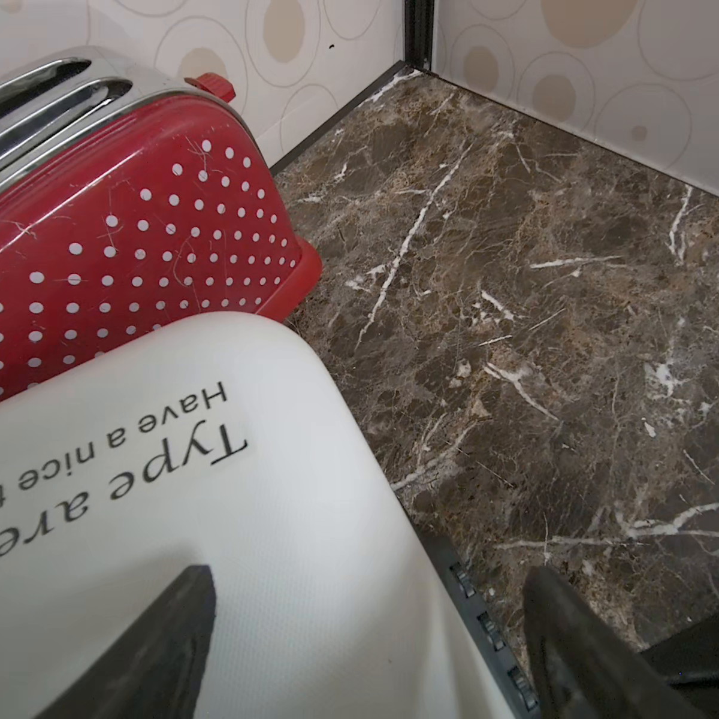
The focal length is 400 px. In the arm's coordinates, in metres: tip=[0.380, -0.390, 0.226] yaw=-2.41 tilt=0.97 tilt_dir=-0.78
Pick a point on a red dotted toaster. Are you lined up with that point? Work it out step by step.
Red dotted toaster: at (71, 213)
Spot straight below the gripper: (371, 586)
Gap right in the picture ~ -0.162 m
Gap up in the picture ~ 0.167 m
Picture right, in the arm's axes = (cos(yaw), sin(yaw)) = (cos(-2.41), sin(-2.41)) = (-0.744, -0.668)
Picture up, in the arm's axes = (-sin(yaw), cos(yaw)) = (0.668, -0.744)
Move = gap right * picture right + gap up * picture up = -0.162 * (-0.744, -0.668) + 0.167 * (0.668, -0.744) = (0.232, -0.016) m
Goal = tip + move = (0.380, -0.390) + (0.232, -0.016) = (0.612, -0.406) m
Length of the move = sqrt(0.232**2 + (-0.016)**2) = 0.233 m
Lined up (within 0.02 m)? 0.233 >= 0.02, so no
